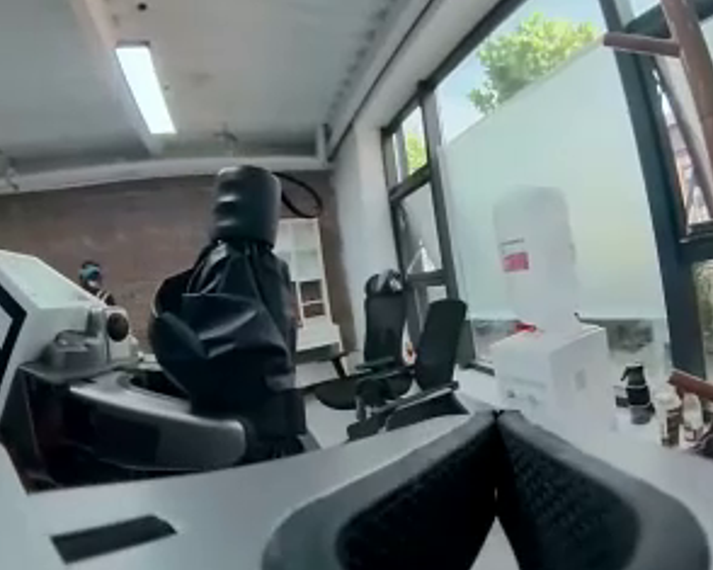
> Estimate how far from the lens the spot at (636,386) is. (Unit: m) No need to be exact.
1.08
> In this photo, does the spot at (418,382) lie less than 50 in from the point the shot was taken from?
No.
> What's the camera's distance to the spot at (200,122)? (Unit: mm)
3460
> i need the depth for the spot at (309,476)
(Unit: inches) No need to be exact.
3
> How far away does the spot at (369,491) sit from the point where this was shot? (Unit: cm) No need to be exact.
7
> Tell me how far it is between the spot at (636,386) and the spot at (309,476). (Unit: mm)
1460
